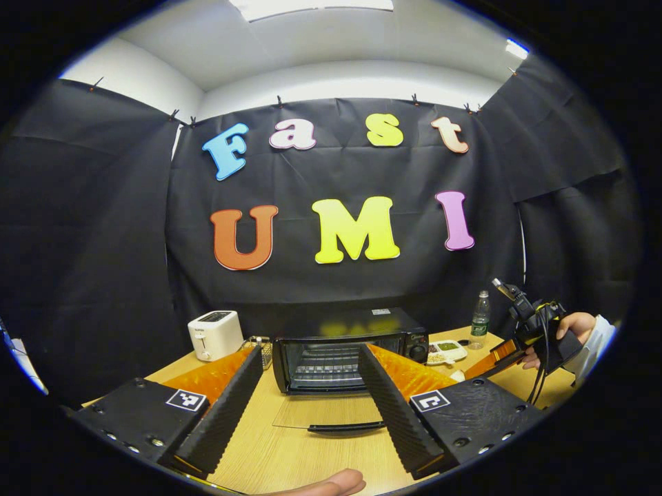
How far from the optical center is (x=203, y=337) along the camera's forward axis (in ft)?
1.65

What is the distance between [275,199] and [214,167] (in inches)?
15.08

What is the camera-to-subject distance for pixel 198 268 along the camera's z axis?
0.80 meters

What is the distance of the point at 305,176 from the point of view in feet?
2.81

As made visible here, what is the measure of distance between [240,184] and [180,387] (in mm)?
931

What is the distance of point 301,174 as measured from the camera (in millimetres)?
856

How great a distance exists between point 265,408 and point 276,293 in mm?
504

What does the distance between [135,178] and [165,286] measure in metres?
0.56

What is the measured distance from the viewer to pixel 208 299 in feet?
2.59

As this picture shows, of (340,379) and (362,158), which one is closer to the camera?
(340,379)

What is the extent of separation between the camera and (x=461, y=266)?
795mm

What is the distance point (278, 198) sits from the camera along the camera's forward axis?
33.23 inches

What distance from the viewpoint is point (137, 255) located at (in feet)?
2.02

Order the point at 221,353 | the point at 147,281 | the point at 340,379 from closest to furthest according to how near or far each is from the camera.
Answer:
the point at 340,379, the point at 221,353, the point at 147,281

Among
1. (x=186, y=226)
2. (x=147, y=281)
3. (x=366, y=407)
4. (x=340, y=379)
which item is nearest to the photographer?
(x=366, y=407)

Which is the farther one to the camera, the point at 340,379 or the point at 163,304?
the point at 163,304

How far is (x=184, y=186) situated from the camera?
0.82 m

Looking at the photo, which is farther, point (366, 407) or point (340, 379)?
point (340, 379)

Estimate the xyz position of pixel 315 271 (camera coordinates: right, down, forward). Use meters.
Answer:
(-0.056, 0.099, 0.798)

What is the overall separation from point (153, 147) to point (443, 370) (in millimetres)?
1455

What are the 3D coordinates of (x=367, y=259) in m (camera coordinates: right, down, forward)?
(0.134, 0.047, 0.803)

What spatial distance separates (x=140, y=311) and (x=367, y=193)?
106.4 centimetres

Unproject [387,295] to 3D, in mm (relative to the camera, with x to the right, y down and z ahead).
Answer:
(213, 197, 783)
